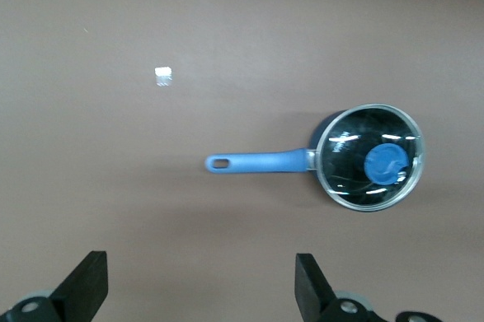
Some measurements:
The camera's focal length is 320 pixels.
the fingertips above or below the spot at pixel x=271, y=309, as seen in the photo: Above.
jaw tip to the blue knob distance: 0.381 m.
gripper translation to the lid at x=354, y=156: 0.222 m to the right, 0.004 m up, 0.349 m forward.
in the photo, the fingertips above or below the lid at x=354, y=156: Below.
